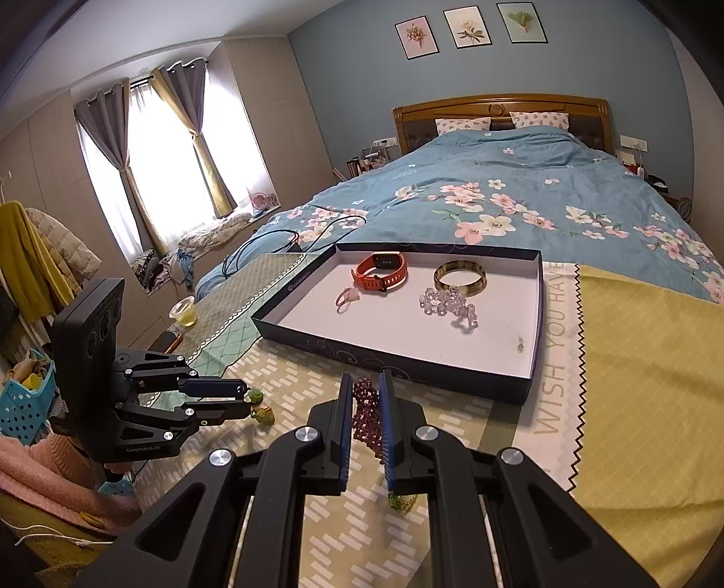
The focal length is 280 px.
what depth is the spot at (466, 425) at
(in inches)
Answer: approximately 6.9in
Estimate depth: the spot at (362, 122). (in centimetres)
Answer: approximately 224.1cm
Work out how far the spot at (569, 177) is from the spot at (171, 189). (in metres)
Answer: approximately 2.797m
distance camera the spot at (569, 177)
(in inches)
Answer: approximately 31.0in
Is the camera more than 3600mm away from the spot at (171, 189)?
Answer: no
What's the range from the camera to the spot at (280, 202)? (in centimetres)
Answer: approximately 240.0cm
